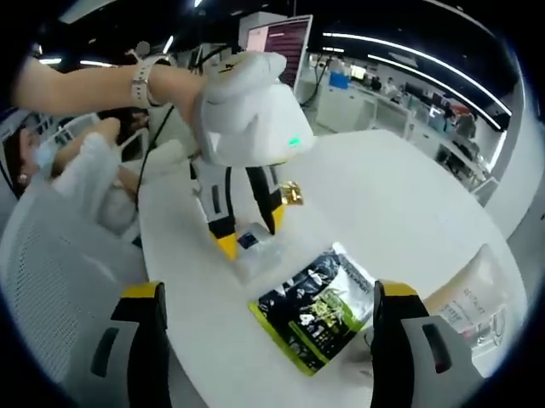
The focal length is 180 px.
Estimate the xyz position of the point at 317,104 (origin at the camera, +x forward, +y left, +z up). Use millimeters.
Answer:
(2679, -812, 1716)

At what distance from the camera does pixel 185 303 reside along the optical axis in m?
0.181

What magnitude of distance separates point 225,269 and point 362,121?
94.79 inches

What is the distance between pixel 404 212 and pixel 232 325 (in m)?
0.396

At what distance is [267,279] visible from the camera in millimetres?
217

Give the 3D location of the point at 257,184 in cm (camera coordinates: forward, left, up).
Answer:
(20.1, 1.4, 2.2)

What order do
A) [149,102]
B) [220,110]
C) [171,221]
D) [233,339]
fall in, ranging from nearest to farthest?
[220,110]
[149,102]
[233,339]
[171,221]

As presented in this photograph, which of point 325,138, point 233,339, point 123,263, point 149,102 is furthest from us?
point 325,138

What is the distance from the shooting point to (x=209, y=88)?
0.074 metres

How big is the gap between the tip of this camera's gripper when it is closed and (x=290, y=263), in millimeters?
113

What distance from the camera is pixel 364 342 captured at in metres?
0.148

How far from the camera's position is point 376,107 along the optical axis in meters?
1.468

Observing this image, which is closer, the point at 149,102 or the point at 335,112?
the point at 149,102

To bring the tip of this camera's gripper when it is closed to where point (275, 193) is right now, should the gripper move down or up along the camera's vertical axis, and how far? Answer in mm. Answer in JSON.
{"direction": "up", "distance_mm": 69}

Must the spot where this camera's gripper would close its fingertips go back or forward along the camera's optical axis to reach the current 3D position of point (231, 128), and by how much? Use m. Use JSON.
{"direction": "back", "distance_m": 0.036}

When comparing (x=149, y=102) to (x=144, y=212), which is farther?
(x=144, y=212)

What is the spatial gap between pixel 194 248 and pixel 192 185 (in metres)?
0.149

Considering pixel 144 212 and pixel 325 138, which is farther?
pixel 325 138

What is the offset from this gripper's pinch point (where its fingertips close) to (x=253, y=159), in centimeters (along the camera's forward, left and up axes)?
(-2.4, 2.1, 8.2)

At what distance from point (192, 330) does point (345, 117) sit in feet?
8.721

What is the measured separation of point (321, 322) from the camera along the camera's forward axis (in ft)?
0.572

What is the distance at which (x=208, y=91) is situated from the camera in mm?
76

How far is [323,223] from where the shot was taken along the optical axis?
0.292 m

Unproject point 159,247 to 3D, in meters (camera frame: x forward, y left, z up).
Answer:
(0.232, 0.167, -0.065)

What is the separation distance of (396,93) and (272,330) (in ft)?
16.841

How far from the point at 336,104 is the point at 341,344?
2.739 m

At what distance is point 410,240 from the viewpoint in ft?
0.886
